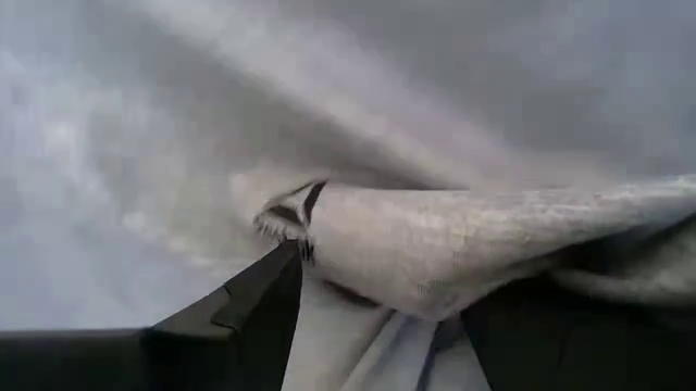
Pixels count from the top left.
For pixel (510, 302) and pixel (23, 343), how much farther from the camera is the first? Use centimeters. Answer in a sentence. Compared with pixel (23, 343), pixel (510, 302) is farther from the lens by 3.9 cm.
How far does the camera sit from pixel (208, 345)? Use centimeters. Answer in a sentence. Measured from the camera, pixel (208, 345) is 4.7 cm away.
Pixel (556, 347) is less than 10 cm from camera, true? Yes.
